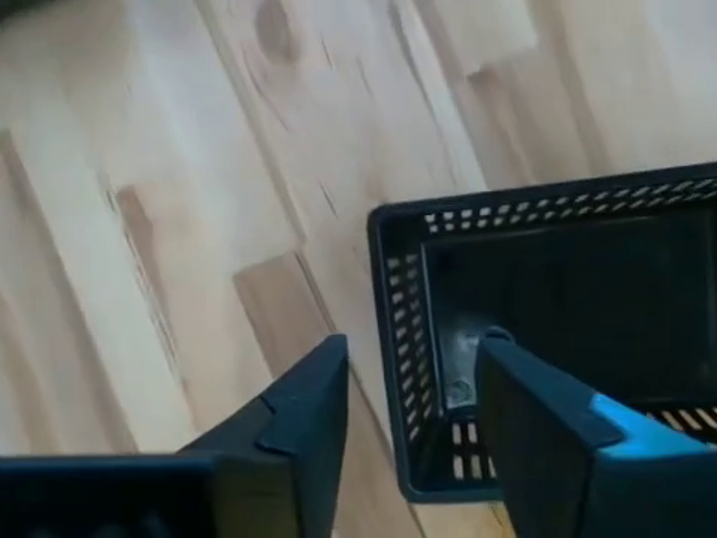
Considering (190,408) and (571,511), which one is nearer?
(571,511)

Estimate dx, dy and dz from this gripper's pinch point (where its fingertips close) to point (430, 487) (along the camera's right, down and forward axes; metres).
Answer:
(0.013, 0.062, 0.068)

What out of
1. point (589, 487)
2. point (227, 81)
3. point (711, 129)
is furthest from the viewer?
point (227, 81)

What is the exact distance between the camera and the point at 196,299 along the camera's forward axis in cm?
25.1

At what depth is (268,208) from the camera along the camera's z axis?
241 millimetres

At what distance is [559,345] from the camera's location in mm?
219

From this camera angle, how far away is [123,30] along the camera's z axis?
24.9 centimetres

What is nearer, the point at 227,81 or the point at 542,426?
the point at 542,426

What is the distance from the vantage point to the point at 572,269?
0.705 ft

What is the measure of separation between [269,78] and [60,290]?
16.1 centimetres

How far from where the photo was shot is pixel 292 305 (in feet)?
0.794

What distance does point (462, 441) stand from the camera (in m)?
0.212

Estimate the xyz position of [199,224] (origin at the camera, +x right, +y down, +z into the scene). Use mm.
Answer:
(-81, -22, 248)

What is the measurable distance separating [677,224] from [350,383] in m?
0.164

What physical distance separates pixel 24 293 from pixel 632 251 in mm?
312

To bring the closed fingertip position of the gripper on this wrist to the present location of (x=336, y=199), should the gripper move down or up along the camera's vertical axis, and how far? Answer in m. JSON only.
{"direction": "up", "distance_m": 0.052}

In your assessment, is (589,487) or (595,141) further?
(595,141)

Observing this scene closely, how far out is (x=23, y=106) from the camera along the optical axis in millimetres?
263

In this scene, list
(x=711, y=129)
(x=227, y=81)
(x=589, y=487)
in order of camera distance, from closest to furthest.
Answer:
1. (x=589, y=487)
2. (x=711, y=129)
3. (x=227, y=81)

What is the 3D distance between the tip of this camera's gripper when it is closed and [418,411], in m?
0.100

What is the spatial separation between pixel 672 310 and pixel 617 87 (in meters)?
0.100

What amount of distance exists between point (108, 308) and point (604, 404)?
255 millimetres

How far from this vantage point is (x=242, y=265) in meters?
0.245

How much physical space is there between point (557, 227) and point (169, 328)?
199mm

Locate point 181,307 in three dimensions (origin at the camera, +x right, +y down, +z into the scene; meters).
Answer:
(-0.092, 0.020, 0.253)

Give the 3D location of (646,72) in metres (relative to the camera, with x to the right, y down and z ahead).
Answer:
(0.125, -0.085, 0.205)

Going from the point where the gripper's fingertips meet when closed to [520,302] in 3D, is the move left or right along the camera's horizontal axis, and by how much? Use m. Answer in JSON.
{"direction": "right", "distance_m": 0.061}
